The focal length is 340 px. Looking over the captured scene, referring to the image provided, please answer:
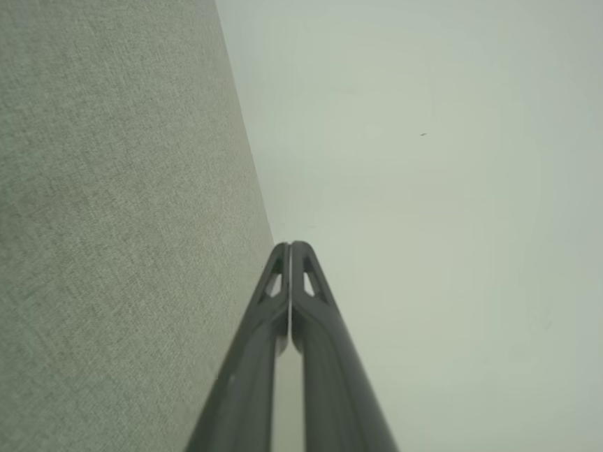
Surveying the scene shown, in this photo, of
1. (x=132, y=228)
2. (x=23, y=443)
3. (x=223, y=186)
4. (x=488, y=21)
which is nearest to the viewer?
(x=23, y=443)

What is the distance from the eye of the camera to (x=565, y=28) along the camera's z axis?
0.428 m

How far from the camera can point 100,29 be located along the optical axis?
19.5 cm

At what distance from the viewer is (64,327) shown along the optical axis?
147mm

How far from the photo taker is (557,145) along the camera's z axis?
47.6 centimetres

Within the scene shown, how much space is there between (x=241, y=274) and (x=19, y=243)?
0.244 metres

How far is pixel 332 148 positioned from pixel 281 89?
0.114 metres

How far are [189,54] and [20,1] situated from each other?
0.189m

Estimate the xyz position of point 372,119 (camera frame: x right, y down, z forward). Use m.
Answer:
(0.101, -0.153, 0.495)

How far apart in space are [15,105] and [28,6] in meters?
0.051

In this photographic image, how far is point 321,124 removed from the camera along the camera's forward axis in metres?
0.508

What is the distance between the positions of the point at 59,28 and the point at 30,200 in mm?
94

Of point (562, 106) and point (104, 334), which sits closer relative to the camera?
point (104, 334)

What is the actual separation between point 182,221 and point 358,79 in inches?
13.53

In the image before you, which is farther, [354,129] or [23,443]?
[354,129]

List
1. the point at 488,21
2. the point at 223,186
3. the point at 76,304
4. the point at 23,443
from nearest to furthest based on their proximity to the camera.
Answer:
the point at 23,443, the point at 76,304, the point at 223,186, the point at 488,21

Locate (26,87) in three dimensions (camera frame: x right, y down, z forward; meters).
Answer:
(-0.122, -0.062, 0.144)

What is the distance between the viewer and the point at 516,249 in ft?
1.759

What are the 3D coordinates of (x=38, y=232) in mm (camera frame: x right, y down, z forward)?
(-115, 3, 141)

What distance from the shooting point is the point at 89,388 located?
15.5 centimetres

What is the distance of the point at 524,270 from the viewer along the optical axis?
546 mm

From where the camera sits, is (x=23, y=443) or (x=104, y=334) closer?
(x=23, y=443)

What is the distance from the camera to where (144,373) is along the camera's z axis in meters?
0.193
